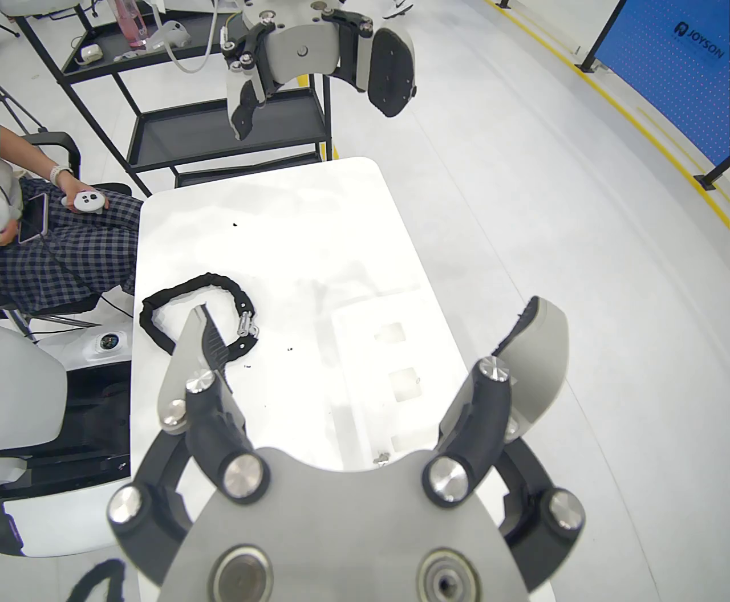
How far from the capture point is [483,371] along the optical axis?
0.269ft

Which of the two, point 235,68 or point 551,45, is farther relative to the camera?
point 551,45

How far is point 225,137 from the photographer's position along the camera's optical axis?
1.054 meters

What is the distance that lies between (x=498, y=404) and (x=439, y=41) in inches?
136.50

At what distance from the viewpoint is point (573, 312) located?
48.93 inches

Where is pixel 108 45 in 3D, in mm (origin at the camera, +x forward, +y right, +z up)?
(773, -803, 789)

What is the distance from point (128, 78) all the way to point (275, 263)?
2.654 m

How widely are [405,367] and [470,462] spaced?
1.399 ft

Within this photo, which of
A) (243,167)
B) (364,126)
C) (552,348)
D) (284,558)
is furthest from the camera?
(364,126)

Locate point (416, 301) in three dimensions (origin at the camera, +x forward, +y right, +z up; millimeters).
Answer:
(524, 112, -23)

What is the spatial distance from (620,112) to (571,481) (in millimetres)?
2913

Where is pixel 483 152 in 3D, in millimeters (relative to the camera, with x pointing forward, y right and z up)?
(1722, 812, 895)

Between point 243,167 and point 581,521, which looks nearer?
point 581,521

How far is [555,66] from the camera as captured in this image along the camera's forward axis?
7.788 ft

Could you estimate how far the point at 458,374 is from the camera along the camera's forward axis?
46.8 cm

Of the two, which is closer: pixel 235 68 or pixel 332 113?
pixel 235 68

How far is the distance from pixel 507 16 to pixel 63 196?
14.730ft

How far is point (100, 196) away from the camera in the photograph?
2.119 ft

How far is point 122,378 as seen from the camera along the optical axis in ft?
2.442

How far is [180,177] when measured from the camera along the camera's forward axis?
4.246ft

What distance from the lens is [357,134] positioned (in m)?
1.732

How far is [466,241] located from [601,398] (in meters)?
0.906

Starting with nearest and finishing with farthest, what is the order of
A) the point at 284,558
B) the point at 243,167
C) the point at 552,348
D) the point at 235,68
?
the point at 284,558, the point at 552,348, the point at 235,68, the point at 243,167
